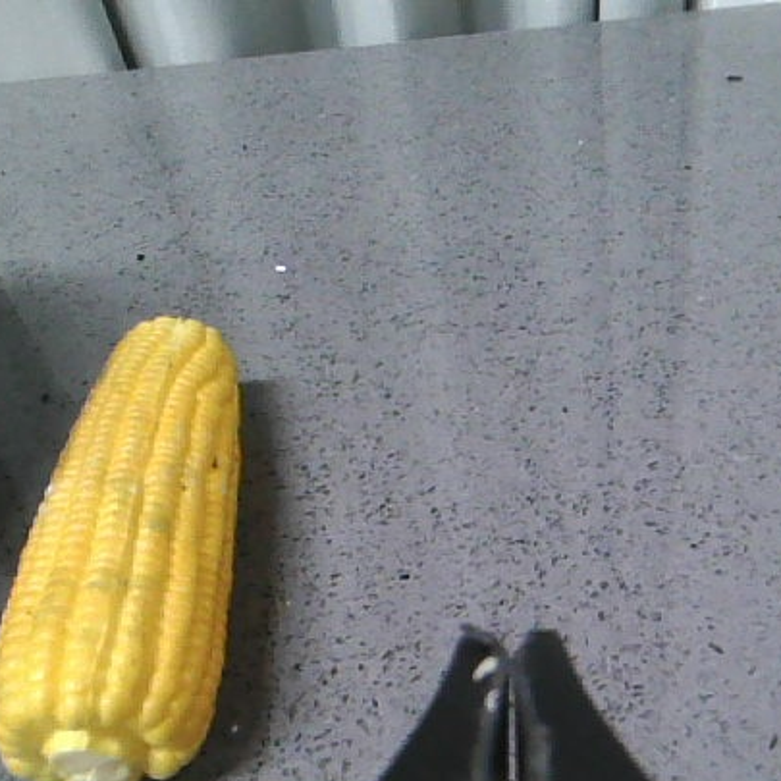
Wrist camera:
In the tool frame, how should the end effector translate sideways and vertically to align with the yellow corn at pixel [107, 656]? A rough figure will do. left 9 centimetres, down 5 centimetres
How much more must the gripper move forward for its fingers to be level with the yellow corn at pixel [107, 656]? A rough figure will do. approximately 8 centimetres
